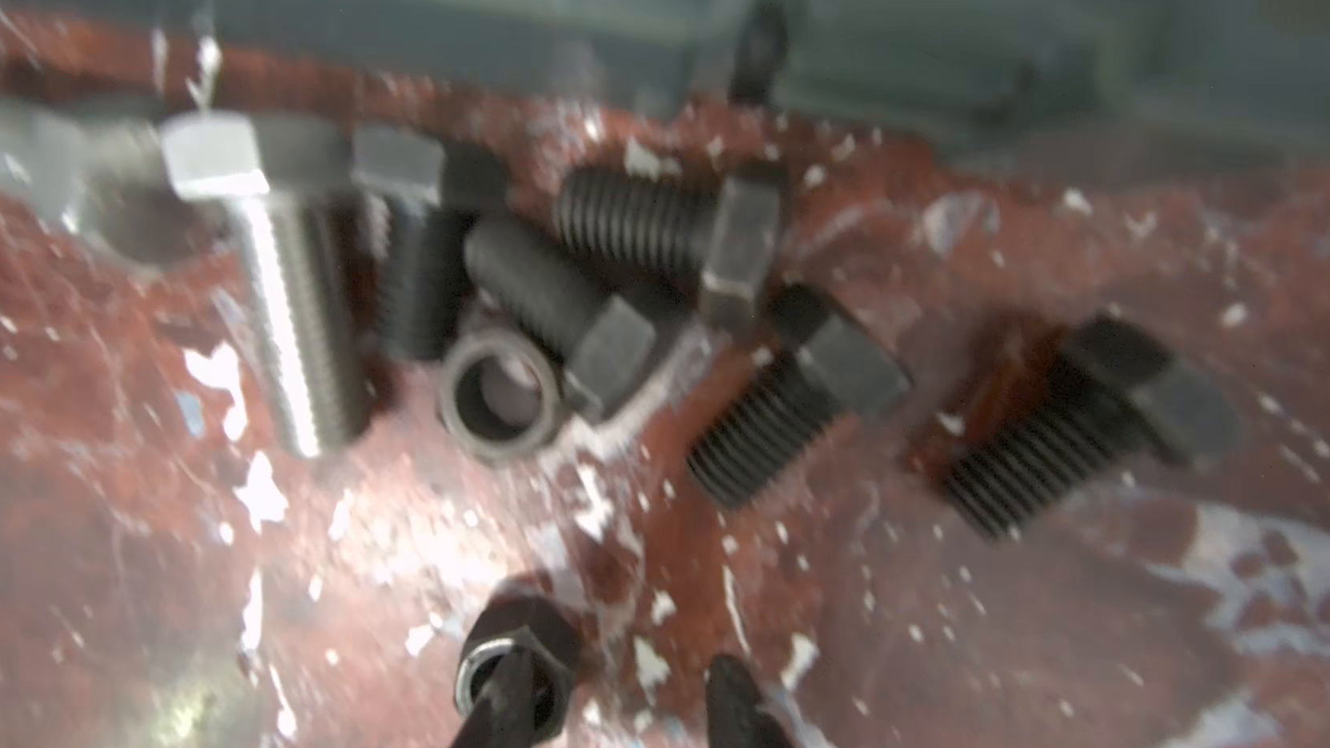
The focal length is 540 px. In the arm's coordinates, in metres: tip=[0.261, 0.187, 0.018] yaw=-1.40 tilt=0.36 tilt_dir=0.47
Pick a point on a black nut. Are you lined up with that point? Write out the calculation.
Black nut: pixel (543, 636)
Spot straight below the gripper: (614, 642)
Offset right in the picture ≈ -0.012 m
Offset up in the picture ≈ 0.005 m
Picture right, in the arm's axes = (cos(yaw), sin(yaw)) = (cos(-1.40), sin(-1.40)) = (0.170, -0.985)
Picture up, in the arm's axes = (-sin(yaw), cos(yaw)) = (0.985, 0.170)
Move = offset right * picture right + offset up * picture up = -0.012 * (0.170, -0.985) + 0.005 * (0.985, 0.170) = (0.003, 0.013) m
Target = tip + move = (0.261, 0.187) + (0.003, 0.013) = (0.264, 0.200) m
Distance to move = sqrt(0.003^2 + 0.013^2) = 0.013 m
Lined up (within 0.02 m)? 0.013 < 0.02, so yes
